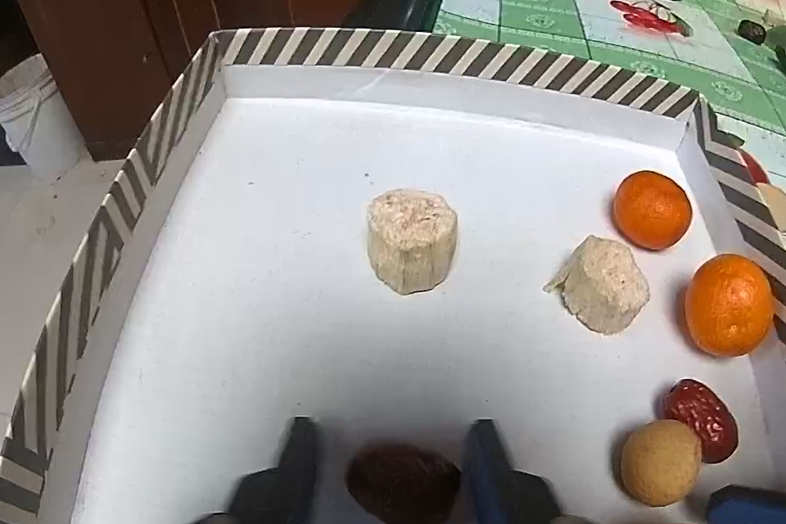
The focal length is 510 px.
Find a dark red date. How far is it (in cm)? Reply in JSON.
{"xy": [404, 485], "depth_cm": 11.4}
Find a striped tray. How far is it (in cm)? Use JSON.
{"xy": [126, 190], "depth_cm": 14.0}
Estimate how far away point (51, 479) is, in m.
0.106
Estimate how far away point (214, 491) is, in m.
0.125
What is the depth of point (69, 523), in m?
0.112
